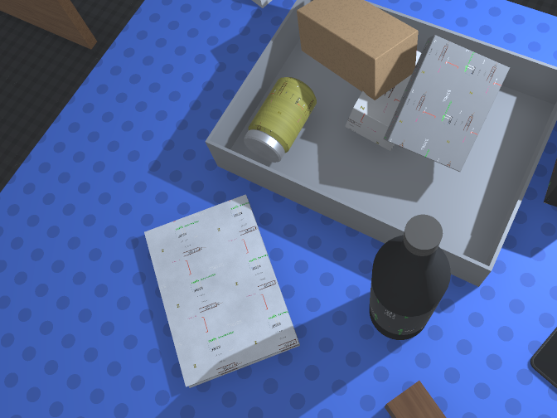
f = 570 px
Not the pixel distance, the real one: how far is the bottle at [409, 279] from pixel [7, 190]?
25.2 inches
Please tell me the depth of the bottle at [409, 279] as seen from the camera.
20.3 inches
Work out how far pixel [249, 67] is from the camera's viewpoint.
35.4 inches
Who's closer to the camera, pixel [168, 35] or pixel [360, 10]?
pixel [360, 10]
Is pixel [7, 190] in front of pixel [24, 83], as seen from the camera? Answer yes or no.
yes
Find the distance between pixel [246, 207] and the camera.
31.2 inches
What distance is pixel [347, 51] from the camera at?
29.1 inches
